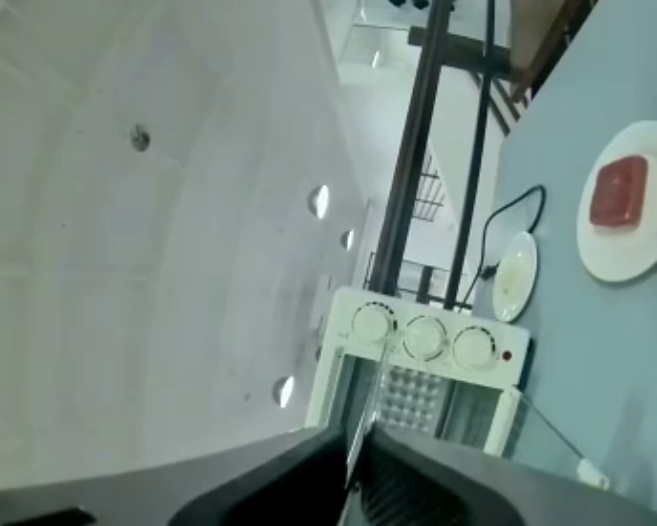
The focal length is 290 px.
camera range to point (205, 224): 11.7 ft
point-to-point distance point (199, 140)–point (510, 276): 12.0 ft
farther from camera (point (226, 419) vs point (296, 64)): point (226, 419)
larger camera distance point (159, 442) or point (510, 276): point (159, 442)
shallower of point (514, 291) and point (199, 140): point (514, 291)
